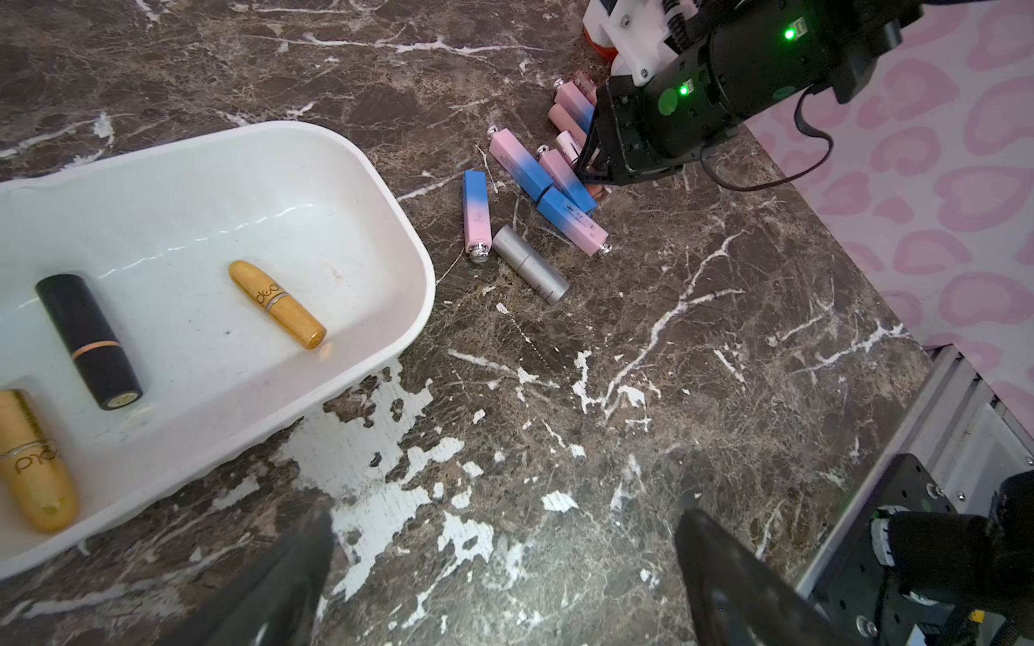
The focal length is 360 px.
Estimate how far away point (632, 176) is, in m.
0.27
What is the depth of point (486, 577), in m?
0.23
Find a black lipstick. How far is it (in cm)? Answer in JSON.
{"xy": [87, 337], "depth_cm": 20.0}
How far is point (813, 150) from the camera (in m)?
0.51
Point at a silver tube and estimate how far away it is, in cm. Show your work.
Position in the image: (529, 262)
Edges: (496, 232), (562, 297)
Apparent size = sqrt((562 - 496)^2 + (297 - 232)^2) = 93 px
Physical size ≈ 7.5 cm
Distance = focal length * physical size / apparent size = 360 * 7.5 / 93 = 29.0 cm
